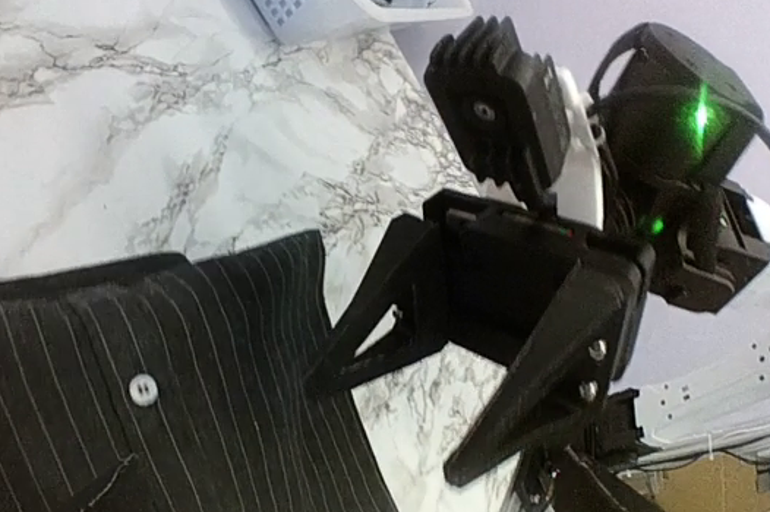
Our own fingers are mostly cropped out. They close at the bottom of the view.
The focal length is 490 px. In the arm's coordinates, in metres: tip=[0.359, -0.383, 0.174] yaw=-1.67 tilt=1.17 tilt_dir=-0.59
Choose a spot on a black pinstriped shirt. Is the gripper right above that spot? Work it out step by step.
Black pinstriped shirt: at (10, 403)
Where the gripper would land: (88, 472)
Gap right in the image: about -0.048 m
Gap up in the image: about 0.019 m
Image right, in the arm's axes = (cos(yaw), sin(yaw)) = (cos(-1.67), sin(-1.67)) = (-0.099, -0.995)
Image up, in the arm's axes = (-sin(yaw), cos(yaw)) = (0.995, -0.099)
Move = gap right * image right + gap up * image up = -0.048 * (-0.099, -0.995) + 0.019 * (0.995, -0.099) = (0.024, 0.046) m
Target = tip + move = (0.359, -0.383) + (0.024, 0.046) = (0.383, -0.337) m
Distance to move = sqrt(0.024^2 + 0.046^2) = 0.052 m
Lined up (within 0.02 m)? 0.052 >= 0.02, so no
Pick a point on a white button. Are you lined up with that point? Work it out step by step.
White button: at (144, 391)
Where the gripper would land: (88, 472)
Gap right in the image: about 0.003 m
Gap up in the image: about 0.035 m
Image right, in the arm's axes = (cos(yaw), sin(yaw)) = (cos(-1.67), sin(-1.67)) = (-0.099, -0.995)
Image up, in the arm's axes = (-sin(yaw), cos(yaw)) = (0.995, -0.099)
Move = gap right * image right + gap up * image up = 0.003 * (-0.099, -0.995) + 0.035 * (0.995, -0.099) = (0.035, -0.006) m
Target = tip + move = (0.359, -0.383) + (0.035, -0.006) = (0.394, -0.389) m
Distance to move = sqrt(0.035^2 + (-0.006)^2) = 0.036 m
Lined up (within 0.02 m)? 0.036 >= 0.02, so no
